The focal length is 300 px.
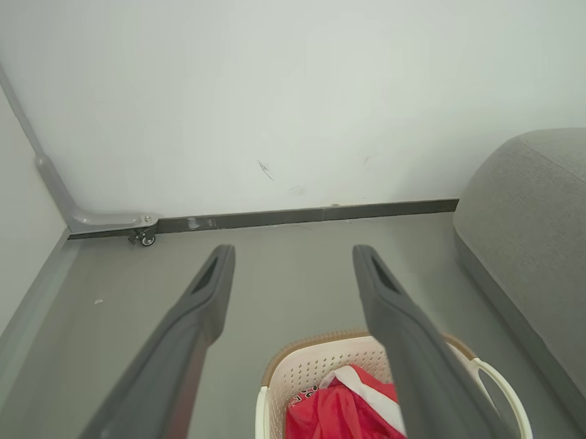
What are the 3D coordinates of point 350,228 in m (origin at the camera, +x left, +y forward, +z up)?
(-0.170, 0.871, -0.027)

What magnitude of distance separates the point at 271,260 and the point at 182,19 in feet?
1.786

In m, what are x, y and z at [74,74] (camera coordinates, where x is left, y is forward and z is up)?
(0.435, 0.594, 0.290)

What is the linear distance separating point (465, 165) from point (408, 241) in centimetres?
27.2

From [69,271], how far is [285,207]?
0.568 meters

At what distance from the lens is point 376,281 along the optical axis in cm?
8.3

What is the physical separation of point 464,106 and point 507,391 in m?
0.643

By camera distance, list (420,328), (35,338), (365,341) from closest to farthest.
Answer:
(420,328)
(365,341)
(35,338)

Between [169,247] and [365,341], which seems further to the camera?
[169,247]

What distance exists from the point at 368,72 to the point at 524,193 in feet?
1.299

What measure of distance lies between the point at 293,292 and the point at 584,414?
53.8 centimetres

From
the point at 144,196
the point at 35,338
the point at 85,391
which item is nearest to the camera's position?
the point at 85,391

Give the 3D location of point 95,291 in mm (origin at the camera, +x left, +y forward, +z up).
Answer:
(455, 677, -167)

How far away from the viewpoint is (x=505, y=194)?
1.768ft

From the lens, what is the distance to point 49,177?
0.664 meters

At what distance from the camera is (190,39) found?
58.4cm

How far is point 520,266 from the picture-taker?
0.497 m

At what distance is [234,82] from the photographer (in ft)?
2.103

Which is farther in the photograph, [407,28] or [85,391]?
[407,28]

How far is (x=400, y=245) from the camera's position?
2.693ft

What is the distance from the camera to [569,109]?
747 mm

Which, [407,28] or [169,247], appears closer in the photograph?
[407,28]

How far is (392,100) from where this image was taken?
699mm
